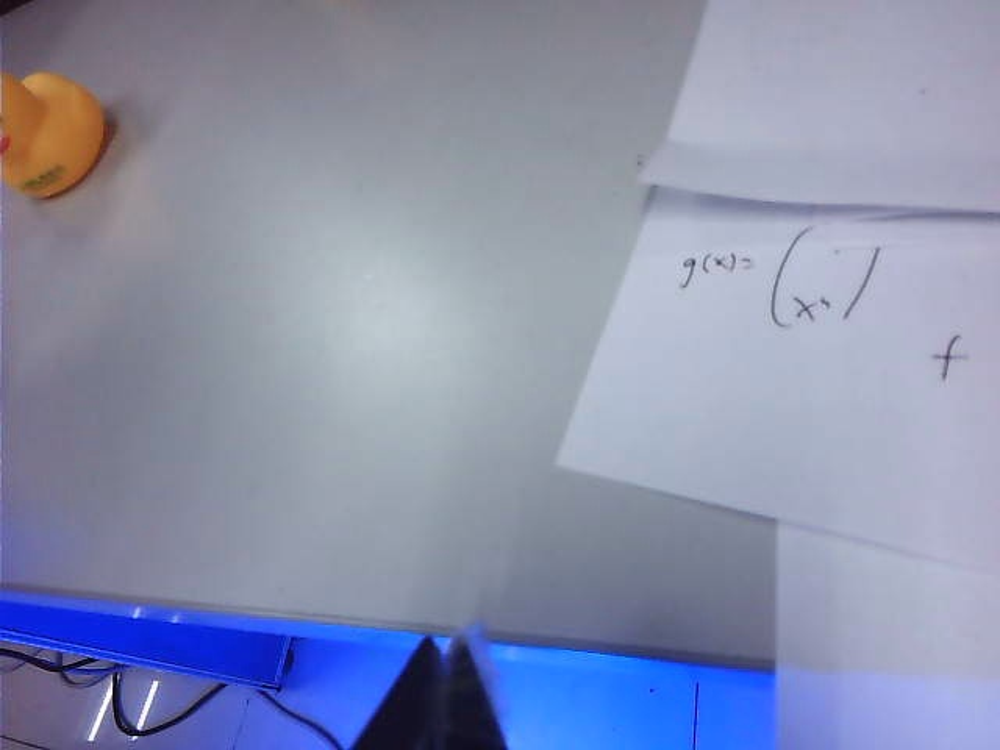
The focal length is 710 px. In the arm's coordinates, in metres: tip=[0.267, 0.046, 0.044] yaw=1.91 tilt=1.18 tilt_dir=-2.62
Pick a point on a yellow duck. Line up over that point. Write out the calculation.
Yellow duck: pixel (50, 116)
Going straight down, the gripper lands at: (531, 692)
Gap right in the image ≈ -0.169 m
Gap up in the image ≈ 0.190 m
Image right, in the arm's axes = (cos(yaw), sin(yaw)) = (cos(1.91), sin(1.91)) = (-0.333, 0.943)
Image up, in the arm's axes = (-sin(yaw), cos(yaw)) = (-0.943, -0.333)
Move = gap right * image right + gap up * image up = -0.169 * (-0.333, 0.943) + 0.190 * (-0.943, -0.333) = (-0.123, -0.223) m
Target = tip + move = (0.267, 0.046) + (-0.123, -0.223) = (0.144, -0.177) m
Distance to move = sqrt((-0.123)^2 + (-0.223)^2) = 0.255 m
Lined up already (within 0.02 m)? 0.255 >= 0.02, so no
